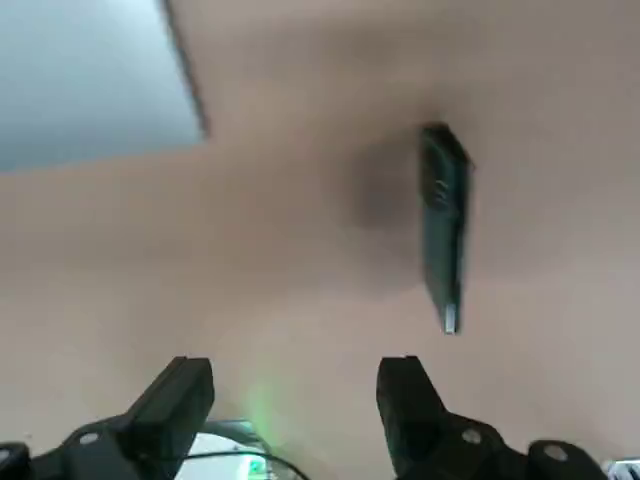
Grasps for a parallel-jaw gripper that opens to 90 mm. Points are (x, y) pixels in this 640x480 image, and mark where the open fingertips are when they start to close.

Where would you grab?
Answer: [[421, 242], [467, 236]]

